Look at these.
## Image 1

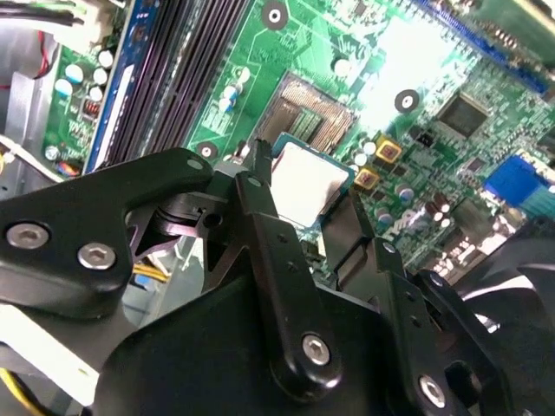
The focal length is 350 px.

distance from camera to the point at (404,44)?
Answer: 155mm
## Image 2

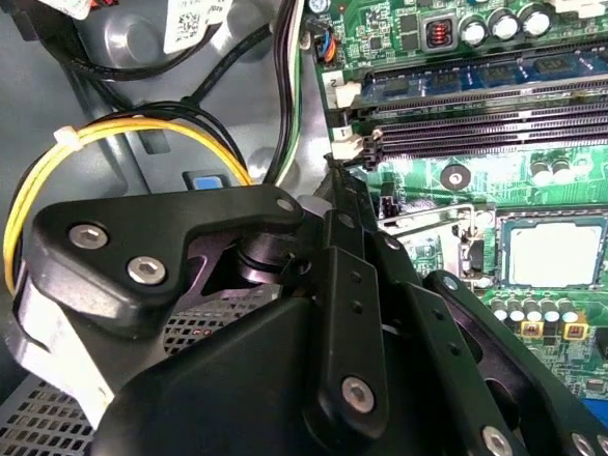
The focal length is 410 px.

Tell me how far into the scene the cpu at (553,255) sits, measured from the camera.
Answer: 167mm
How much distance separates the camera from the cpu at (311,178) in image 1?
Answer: 151mm
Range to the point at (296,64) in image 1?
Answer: 161mm
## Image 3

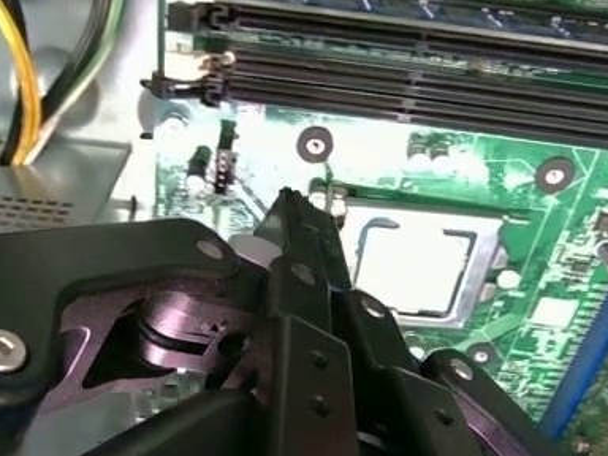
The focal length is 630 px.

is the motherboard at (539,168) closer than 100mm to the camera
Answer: No
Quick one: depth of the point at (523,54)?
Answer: 180mm
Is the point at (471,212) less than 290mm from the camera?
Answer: Yes
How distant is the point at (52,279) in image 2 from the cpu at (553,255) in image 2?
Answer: 175mm
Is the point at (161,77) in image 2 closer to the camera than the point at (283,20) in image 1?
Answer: No
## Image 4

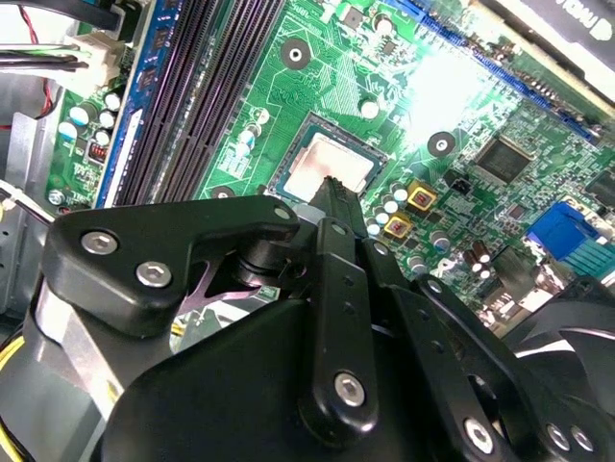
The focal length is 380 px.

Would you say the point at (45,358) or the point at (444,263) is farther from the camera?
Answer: The point at (444,263)
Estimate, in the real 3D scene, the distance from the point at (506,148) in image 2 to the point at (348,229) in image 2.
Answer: 74mm
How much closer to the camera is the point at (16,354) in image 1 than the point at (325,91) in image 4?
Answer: 97mm
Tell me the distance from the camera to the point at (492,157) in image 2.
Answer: 158mm
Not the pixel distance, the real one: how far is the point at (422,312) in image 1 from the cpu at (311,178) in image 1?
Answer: 75mm
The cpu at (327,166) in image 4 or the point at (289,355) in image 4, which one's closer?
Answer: The point at (289,355) in image 4
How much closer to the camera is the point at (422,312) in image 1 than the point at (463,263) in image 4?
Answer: 113mm
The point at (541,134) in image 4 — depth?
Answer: 167mm
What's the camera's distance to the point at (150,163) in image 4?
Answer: 174mm
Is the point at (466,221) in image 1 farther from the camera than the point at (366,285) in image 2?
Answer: Yes
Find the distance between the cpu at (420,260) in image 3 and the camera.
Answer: 212mm
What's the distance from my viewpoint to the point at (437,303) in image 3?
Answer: 222mm
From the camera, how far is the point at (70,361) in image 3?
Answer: 93mm
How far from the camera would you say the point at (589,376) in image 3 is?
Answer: 229mm
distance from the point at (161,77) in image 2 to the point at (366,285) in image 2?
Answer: 145mm
